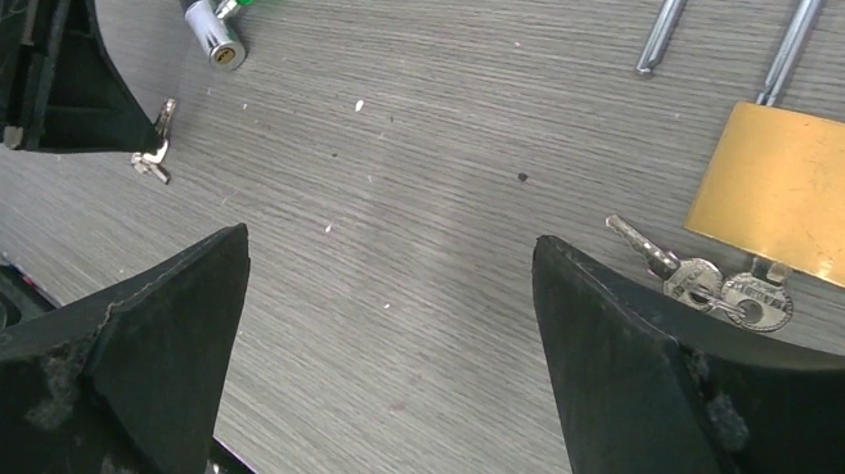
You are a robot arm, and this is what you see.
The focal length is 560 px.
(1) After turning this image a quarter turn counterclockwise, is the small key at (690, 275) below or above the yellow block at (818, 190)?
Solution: below
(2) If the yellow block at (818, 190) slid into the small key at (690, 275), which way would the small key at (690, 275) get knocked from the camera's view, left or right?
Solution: left
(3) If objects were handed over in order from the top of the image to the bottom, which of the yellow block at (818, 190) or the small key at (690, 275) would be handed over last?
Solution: the small key
